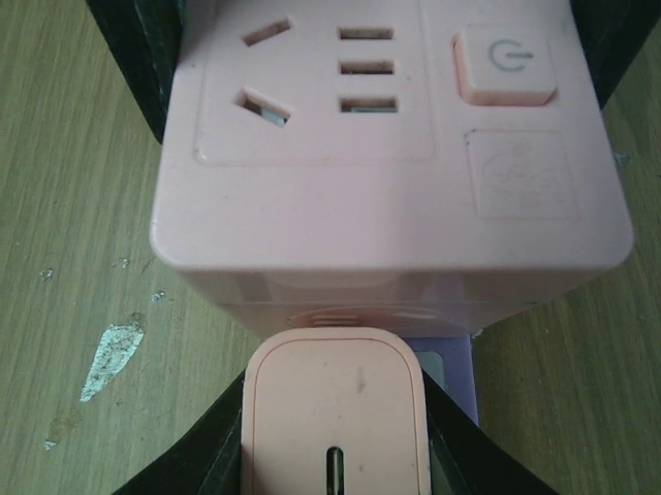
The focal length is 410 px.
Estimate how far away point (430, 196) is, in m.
0.049
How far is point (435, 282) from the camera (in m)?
0.050
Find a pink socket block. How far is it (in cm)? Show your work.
Location: (362, 174)
Edges: (160, 168), (615, 168)
Size in the image = 615 - 160 = 455 px
Real size ≈ 5.7 cm
Distance from the camera = focal length * real size / size in the image = 410 * 5.7 / 455 = 5.1 cm
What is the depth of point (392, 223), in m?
0.048
